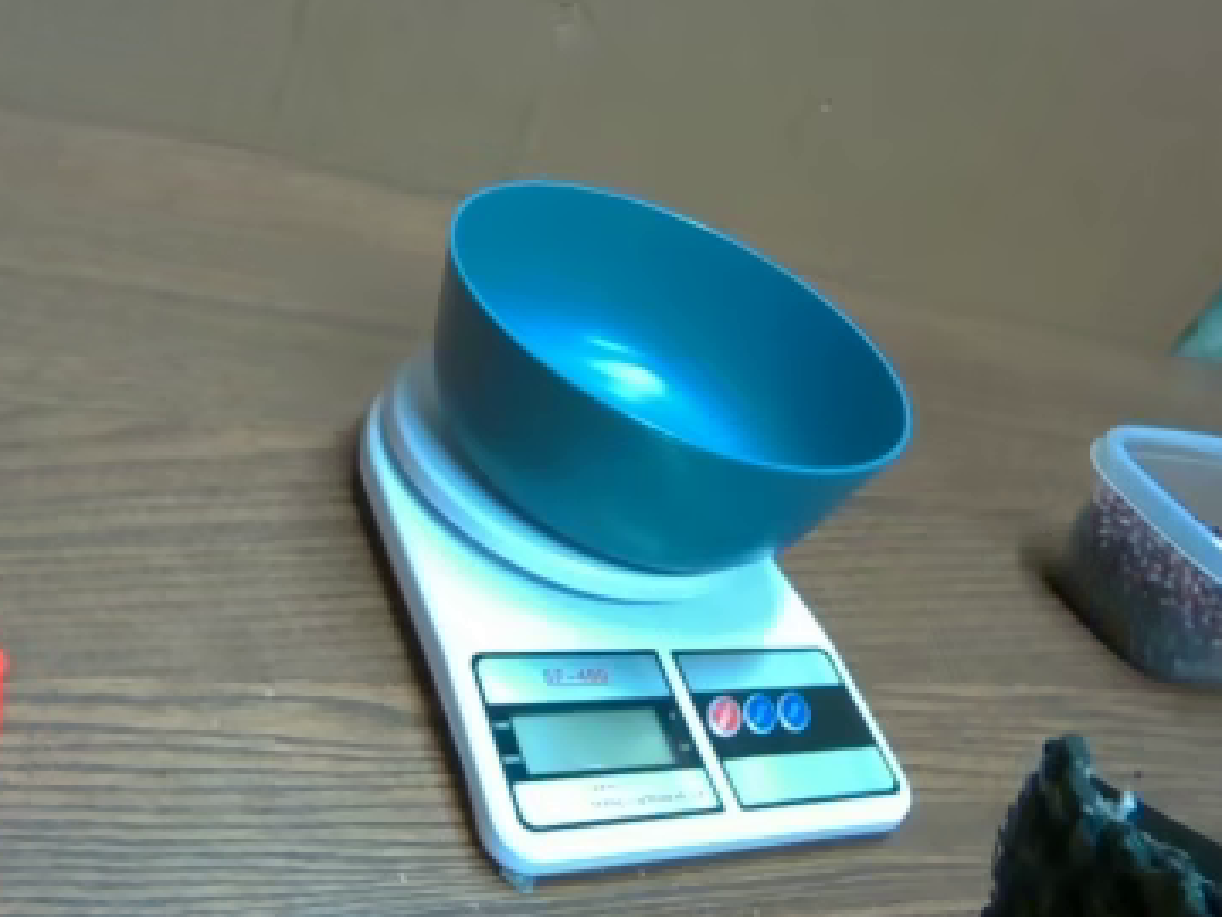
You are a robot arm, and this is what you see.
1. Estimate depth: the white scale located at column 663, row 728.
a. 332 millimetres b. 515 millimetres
a
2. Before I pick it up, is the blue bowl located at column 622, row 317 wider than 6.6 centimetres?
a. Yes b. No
a
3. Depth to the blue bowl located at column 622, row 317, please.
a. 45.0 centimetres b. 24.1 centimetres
a
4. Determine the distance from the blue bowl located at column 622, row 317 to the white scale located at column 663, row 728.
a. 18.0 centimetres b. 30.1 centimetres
a
